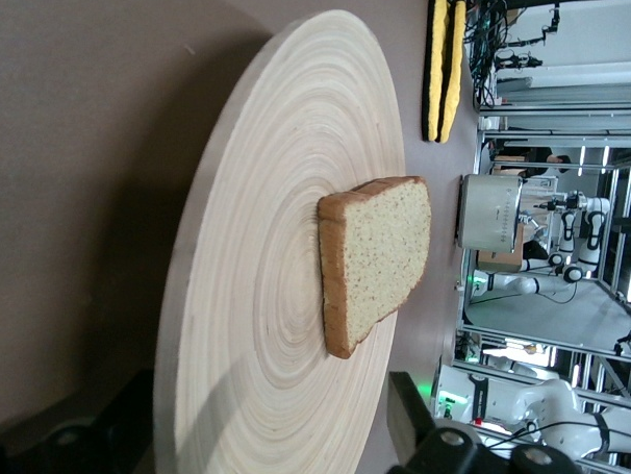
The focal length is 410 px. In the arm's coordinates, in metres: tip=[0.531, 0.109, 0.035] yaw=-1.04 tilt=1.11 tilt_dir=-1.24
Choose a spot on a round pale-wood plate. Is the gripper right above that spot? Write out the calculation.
Round pale-wood plate: pixel (252, 396)
Where the gripper would land: (241, 370)
Offset right in the picture ≈ 0.008 m
Offset up in the picture ≈ -0.020 m
Picture right, in the arm's axes = (cos(yaw), sin(yaw)) = (cos(-1.04), sin(-1.04)) = (0.506, -0.862)
Picture up, in the arm's axes = (-sin(yaw), cos(yaw)) = (0.862, 0.506)
Move = offset right × picture right + offset up × picture up = 0.008 × (0.506, -0.862) + (-0.020) × (0.862, 0.506) = (-0.013, -0.017) m
Target = tip + move = (0.531, 0.109) + (-0.013, -0.017) = (0.518, 0.092) m
Distance to move = √((-0.013)² + (-0.017)²) = 0.021 m
Lined up (within 0.02 m)? 0.021 ≥ 0.02, so no
